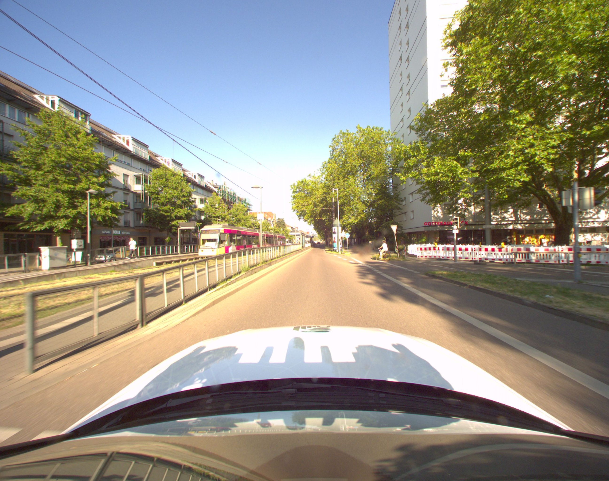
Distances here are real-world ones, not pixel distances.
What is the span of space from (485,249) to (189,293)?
1837cm

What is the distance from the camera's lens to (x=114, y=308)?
5501mm

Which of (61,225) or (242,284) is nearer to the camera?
(242,284)

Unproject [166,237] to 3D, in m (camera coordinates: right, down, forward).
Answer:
(-26.22, -0.27, 41.90)

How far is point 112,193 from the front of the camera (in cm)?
2869

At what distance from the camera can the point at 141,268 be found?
49.6 ft

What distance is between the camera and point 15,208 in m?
19.6

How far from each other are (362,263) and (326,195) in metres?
28.8

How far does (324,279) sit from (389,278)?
112 inches

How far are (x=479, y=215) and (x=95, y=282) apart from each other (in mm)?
37143

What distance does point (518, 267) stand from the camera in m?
13.5

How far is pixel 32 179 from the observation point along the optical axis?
19.1 m

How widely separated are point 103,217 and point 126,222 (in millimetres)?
15544

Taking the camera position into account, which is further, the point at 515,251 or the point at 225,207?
the point at 225,207

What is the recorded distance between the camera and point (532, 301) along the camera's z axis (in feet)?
17.5

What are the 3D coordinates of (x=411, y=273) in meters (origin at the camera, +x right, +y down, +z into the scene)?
(5.13, 1.70, 11.36)

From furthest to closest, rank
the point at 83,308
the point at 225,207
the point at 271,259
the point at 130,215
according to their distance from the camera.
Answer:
the point at 225,207 > the point at 130,215 > the point at 271,259 > the point at 83,308

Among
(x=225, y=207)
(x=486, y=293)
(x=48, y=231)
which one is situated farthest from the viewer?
(x=225, y=207)

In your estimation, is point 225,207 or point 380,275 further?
point 225,207

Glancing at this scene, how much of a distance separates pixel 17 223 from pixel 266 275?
27.9 m

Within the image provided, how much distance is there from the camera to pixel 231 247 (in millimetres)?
22776

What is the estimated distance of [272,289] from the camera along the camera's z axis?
26.2 ft

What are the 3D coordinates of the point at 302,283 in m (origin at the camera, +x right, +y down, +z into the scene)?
(-0.26, 1.75, 9.16)
